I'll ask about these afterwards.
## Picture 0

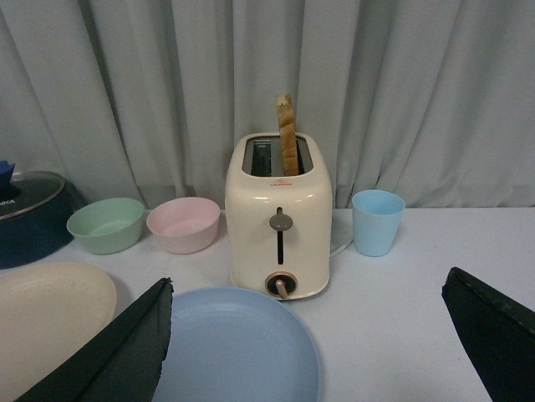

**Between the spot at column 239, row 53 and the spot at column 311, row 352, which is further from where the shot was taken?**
spot at column 239, row 53

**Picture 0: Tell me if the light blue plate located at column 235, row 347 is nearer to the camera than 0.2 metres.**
no

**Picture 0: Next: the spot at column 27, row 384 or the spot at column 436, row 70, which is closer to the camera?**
spot at column 27, row 384

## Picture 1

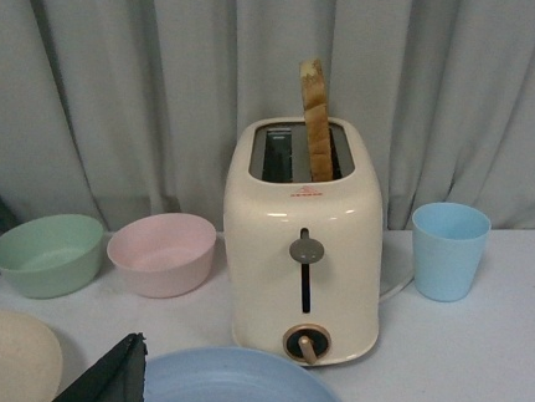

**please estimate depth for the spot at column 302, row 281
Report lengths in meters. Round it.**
0.38

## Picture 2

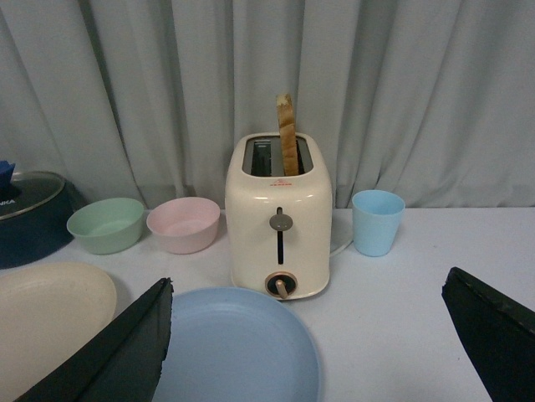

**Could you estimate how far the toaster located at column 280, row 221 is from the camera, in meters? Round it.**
0.35

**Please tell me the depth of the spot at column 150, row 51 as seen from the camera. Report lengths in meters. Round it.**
0.46

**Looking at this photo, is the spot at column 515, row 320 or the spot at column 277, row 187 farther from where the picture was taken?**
spot at column 277, row 187

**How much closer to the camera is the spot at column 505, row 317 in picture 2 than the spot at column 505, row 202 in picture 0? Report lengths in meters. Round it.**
0.55

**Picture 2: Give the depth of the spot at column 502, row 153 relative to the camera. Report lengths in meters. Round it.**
0.55

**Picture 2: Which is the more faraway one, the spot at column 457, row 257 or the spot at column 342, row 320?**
spot at column 457, row 257

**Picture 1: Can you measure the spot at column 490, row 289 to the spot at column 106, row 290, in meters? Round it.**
0.42

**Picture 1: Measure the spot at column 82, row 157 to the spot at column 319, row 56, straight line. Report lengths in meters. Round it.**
0.30

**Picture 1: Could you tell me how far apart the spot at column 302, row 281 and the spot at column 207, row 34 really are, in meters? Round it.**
0.27

